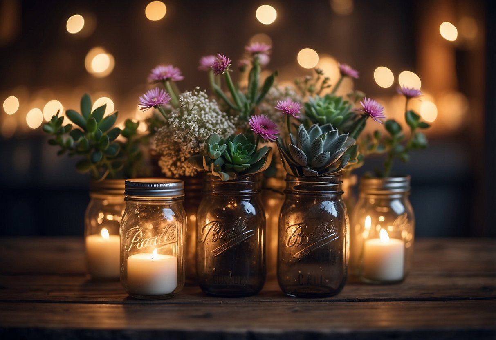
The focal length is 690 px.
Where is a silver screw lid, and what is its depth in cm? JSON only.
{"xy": [154, 188], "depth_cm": 80.3}
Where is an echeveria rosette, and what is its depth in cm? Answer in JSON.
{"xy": [232, 157], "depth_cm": 81.0}
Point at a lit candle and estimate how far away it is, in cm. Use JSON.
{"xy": [384, 258], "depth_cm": 90.3}
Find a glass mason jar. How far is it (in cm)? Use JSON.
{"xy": [231, 237], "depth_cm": 82.1}
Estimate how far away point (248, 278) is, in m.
0.831
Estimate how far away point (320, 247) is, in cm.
81.8
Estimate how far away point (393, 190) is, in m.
0.922
